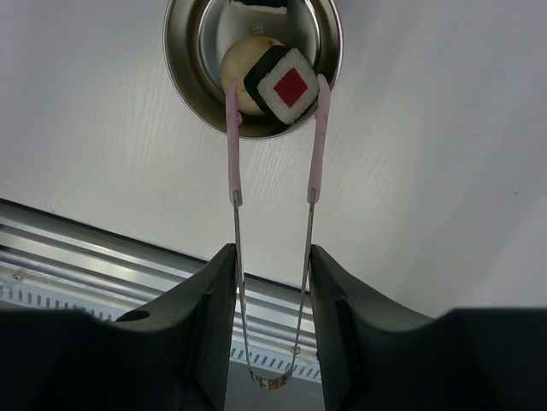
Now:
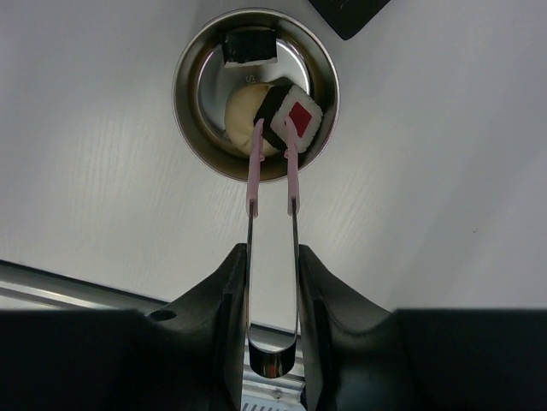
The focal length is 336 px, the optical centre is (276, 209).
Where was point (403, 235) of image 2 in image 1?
[433, 195]
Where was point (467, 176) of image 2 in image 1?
[511, 130]
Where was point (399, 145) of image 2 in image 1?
[432, 93]
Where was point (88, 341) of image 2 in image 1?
on the gripper
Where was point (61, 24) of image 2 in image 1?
out of view
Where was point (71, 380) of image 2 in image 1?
on the gripper
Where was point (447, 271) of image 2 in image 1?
[481, 236]
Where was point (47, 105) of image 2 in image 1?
[62, 53]
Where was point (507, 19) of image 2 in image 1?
out of view
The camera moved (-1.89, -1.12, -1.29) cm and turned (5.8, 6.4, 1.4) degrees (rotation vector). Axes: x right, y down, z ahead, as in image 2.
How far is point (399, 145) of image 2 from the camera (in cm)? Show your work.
In image 1: (432, 93)
Lens distortion: small
Without the rotation = (432, 93) rotated by (-5.8, -6.4, -1.4) degrees = (383, 131)
Shift in x = 383 - 399 = -16 px
Pixels from centre = 383 - 276 = 107 px
Depth = (focal length · move right - pixels from centre · move ahead) / shift = (336 · (-1.89) - 107 · (-1.29)) / (-16) = (-635.04 - (-138.03)) / (-16) = -497.01 / (-16) = 31.1 cm
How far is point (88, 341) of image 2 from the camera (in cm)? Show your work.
In image 1: it moves with the camera, so can't triangulate
Estimated depth ≈ 3.2 cm
